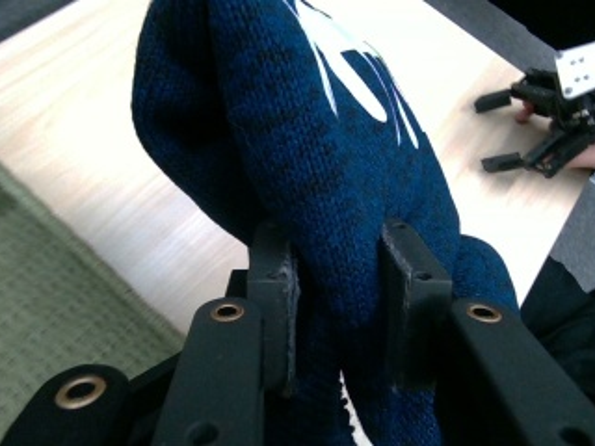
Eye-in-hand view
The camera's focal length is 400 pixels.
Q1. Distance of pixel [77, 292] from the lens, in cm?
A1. approx. 34.4 centimeters

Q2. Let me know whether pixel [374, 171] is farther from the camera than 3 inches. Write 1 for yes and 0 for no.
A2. 1

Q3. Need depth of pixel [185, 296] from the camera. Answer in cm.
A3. approx. 36.4 centimeters

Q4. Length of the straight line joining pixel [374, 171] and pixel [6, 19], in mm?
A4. approx. 1669 millimeters

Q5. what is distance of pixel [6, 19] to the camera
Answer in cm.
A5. approx. 129.7 centimeters

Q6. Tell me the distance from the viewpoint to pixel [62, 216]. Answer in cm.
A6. approx. 37.0 centimeters

